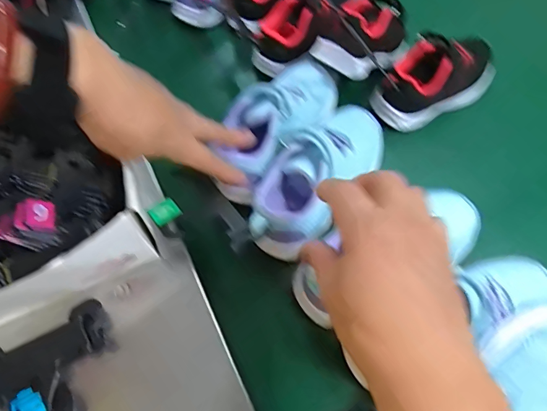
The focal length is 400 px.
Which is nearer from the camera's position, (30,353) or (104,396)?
(30,353)

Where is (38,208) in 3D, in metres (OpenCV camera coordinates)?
(-0.169, 0.002, 0.290)

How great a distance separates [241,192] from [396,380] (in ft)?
0.879

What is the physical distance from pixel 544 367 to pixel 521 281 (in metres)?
0.072

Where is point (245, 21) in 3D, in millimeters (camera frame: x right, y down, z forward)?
(-34, -229, 504)

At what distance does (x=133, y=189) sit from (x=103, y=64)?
104 millimetres

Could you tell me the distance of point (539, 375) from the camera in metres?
0.271

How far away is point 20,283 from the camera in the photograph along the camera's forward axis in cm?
27.7

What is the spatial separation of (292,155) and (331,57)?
0.137 meters

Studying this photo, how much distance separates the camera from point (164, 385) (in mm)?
455

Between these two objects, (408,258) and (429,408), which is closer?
(429,408)

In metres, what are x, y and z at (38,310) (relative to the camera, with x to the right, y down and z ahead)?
(-0.207, 0.092, 0.356)

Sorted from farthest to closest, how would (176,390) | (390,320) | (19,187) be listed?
(176,390) > (19,187) > (390,320)

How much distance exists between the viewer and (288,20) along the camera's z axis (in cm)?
48.6

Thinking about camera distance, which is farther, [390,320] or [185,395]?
[185,395]

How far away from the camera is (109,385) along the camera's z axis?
0.438 m

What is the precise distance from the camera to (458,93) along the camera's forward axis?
0.457m

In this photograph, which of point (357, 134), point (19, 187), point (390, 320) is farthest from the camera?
point (357, 134)

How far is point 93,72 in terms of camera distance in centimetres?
22.9

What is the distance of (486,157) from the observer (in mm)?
485

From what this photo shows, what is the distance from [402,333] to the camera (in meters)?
0.168

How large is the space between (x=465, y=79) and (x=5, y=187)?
46.3cm
